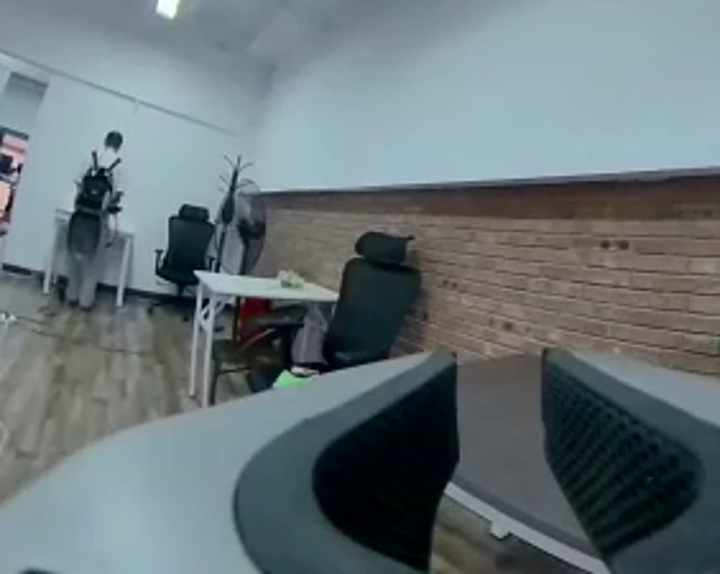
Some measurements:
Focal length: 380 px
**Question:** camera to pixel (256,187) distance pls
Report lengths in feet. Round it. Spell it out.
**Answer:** fourteen feet

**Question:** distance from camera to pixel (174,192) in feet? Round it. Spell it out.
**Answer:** fifteen feet

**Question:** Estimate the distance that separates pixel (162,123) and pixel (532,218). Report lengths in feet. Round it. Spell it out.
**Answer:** fifteen feet

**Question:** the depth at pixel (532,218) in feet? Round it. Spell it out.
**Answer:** five feet

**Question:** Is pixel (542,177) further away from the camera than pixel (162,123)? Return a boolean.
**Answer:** false

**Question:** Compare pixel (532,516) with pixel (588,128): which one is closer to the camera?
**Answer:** pixel (532,516)

